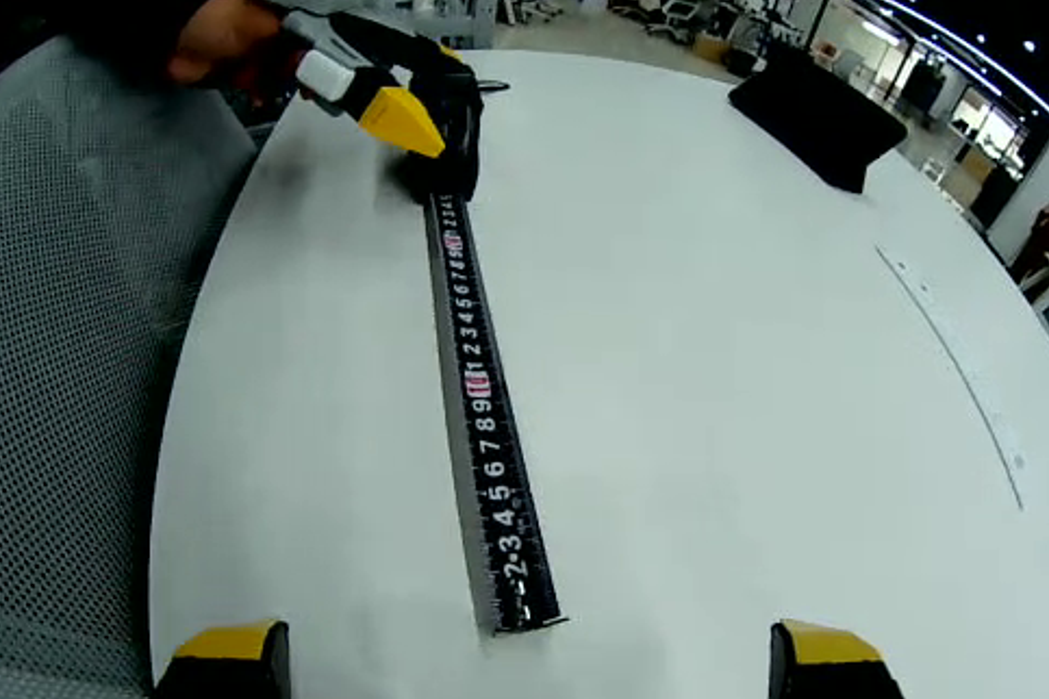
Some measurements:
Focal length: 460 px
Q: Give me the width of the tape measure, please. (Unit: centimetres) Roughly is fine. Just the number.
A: 3
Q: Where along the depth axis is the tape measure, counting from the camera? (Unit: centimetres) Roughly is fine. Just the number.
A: 15
